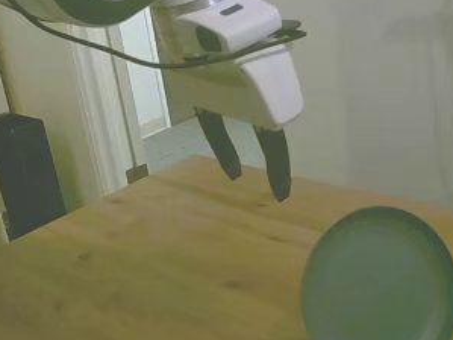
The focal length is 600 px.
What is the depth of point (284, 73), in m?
0.523
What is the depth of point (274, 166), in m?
0.589
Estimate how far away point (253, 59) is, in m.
0.509
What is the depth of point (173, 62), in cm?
63.6
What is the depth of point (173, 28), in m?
0.540
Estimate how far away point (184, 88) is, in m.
0.639
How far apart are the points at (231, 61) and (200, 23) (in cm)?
4.2
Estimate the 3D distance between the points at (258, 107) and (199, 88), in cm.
9.9
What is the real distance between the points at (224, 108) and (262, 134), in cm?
4.9
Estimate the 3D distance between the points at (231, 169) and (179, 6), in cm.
22.0
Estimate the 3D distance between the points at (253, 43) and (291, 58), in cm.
3.9
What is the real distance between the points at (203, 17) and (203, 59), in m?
0.051
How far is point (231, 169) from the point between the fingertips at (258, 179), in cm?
4.1
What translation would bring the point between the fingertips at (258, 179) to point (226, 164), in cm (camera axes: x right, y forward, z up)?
-3.6, 2.0, 1.4
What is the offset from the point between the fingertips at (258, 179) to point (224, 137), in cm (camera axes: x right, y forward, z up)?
-3.7, 1.4, 4.5
